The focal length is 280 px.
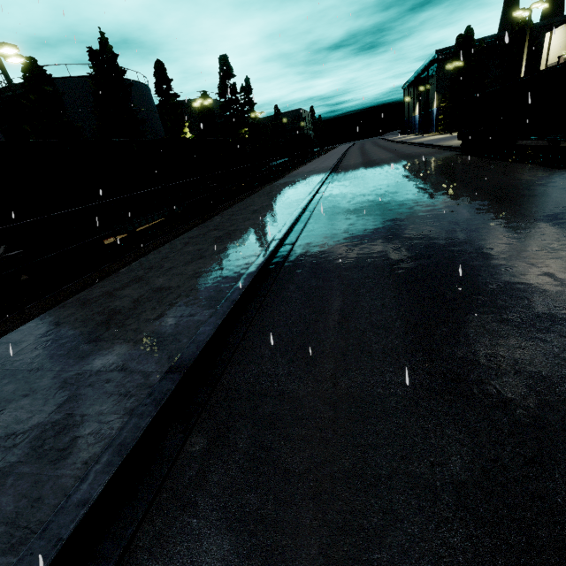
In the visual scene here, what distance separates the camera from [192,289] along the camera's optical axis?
677 centimetres

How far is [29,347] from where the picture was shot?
5645 millimetres

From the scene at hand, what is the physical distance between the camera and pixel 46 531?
241cm

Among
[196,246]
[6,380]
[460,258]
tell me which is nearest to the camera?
[6,380]

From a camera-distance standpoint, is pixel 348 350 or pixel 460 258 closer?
pixel 348 350

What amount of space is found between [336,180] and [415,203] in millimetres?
12176

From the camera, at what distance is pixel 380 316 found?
4.81 m

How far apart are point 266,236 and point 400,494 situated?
8389 millimetres

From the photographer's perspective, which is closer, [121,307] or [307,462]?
[307,462]

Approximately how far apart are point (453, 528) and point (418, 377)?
157 centimetres

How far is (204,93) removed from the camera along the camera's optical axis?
41.0m

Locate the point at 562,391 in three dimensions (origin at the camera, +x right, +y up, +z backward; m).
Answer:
(2.94, -1.14, -2.98)

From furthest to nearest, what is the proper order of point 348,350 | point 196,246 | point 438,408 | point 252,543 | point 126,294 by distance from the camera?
point 196,246, point 126,294, point 348,350, point 438,408, point 252,543

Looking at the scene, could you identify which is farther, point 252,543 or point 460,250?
point 460,250

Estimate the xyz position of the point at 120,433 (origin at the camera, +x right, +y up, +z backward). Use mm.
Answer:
(-1839, -1709, -3207)

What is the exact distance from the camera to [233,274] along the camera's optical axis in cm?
715

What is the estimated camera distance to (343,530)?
7.45ft

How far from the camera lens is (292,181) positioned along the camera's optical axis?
83.7 ft

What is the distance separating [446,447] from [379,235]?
6720mm

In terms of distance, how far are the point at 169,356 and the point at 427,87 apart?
9167cm

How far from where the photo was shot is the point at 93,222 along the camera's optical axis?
1041cm

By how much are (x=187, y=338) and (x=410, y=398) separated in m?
3.49

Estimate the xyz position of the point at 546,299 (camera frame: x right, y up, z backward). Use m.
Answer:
(4.09, -0.25, -4.39)
